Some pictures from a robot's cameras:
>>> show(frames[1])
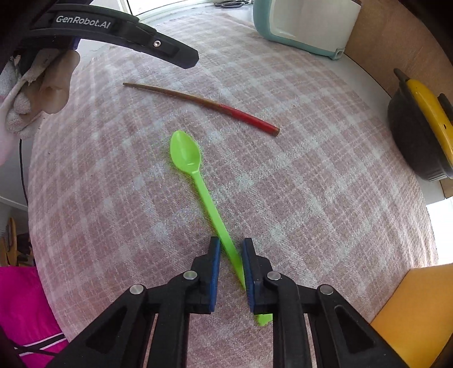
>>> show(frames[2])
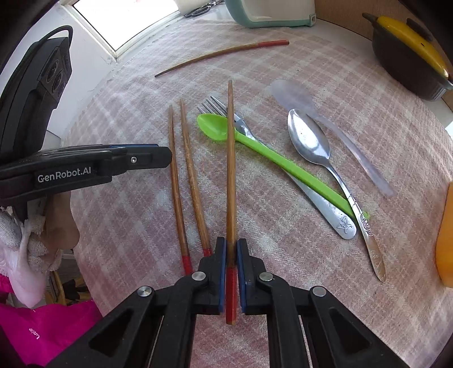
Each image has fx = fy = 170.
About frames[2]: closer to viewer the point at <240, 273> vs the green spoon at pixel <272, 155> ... the point at <240, 273>
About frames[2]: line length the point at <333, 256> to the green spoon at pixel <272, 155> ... 93mm
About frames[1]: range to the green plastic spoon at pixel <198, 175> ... 138mm
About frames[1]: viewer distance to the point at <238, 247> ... 126mm
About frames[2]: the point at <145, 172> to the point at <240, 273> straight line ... 146mm
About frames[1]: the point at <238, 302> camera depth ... 115mm
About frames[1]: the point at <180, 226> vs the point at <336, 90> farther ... the point at <336, 90>
